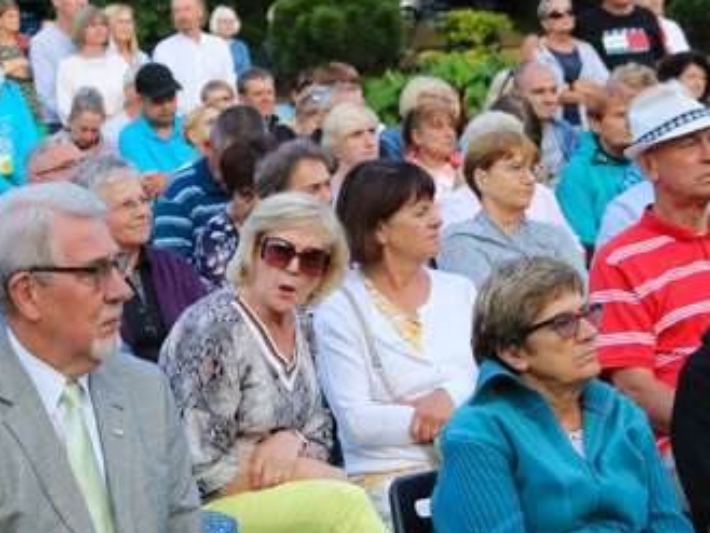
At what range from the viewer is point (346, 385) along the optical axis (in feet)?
19.6

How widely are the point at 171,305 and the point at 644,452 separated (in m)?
2.52

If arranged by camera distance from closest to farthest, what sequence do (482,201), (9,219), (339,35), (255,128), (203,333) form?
(9,219) < (203,333) < (482,201) < (255,128) < (339,35)

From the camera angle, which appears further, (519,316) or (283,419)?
(283,419)

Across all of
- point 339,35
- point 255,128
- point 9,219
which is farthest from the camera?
point 339,35

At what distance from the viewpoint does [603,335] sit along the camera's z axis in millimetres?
6124

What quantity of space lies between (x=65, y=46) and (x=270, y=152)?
7.10 metres

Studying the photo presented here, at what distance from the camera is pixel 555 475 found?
14.7ft

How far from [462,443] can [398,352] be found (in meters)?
1.56

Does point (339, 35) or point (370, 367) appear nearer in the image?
point (370, 367)

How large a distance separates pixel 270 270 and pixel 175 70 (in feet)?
29.9

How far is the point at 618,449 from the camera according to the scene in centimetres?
460

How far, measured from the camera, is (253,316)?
5.68 meters

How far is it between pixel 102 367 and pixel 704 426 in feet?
4.51

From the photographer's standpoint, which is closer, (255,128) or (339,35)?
(255,128)

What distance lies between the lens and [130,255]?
6795mm

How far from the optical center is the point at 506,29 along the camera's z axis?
79.4ft

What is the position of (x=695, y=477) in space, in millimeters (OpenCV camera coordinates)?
(770, 477, 4714)

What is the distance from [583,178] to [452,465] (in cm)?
500

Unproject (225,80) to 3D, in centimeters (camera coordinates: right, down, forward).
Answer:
(-84, -120, 1359)

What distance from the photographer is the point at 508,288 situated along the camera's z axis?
15.1ft

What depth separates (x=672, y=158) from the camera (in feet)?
20.4

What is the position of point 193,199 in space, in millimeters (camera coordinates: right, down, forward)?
(-649, -267, 8400)
